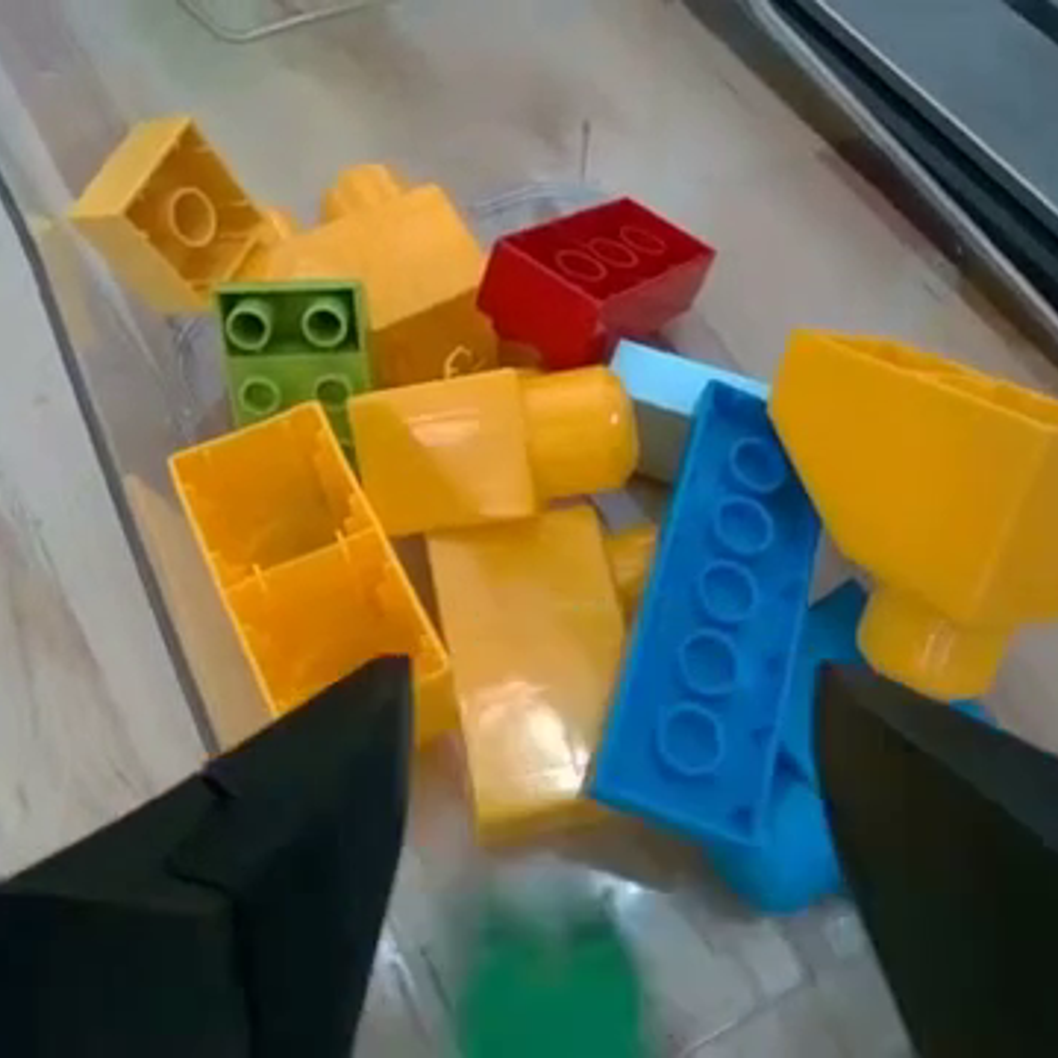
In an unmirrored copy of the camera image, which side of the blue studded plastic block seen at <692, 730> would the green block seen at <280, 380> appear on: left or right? left
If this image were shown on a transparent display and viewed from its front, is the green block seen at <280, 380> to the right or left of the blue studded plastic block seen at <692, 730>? left
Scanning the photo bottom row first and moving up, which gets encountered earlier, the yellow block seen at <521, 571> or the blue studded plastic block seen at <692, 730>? the blue studded plastic block
